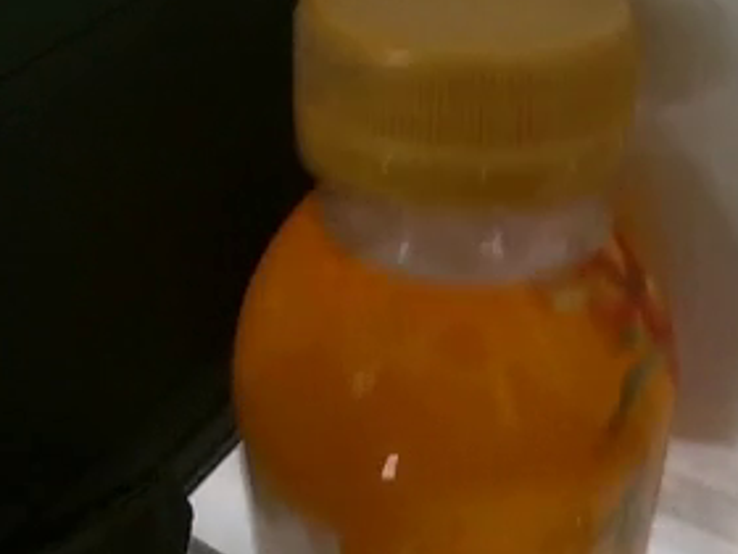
Prompt: How far back from the lens is the surface at <46, 6>? Roughly is fine.
Response: 13 cm

Prompt: quick check: the surface at <473, 447> or the surface at <683, 381> closer to cam?
Response: The surface at <473, 447>

Prompt: Estimate, in the real 3D scene, the distance from the surface at <288, 48> to the surface at <372, 204>. Roughly is fine.
Response: 4 cm

Prompt: Estimate how far from the lens the surface at <372, 204> is. Roughly is fine.
Response: 12 cm

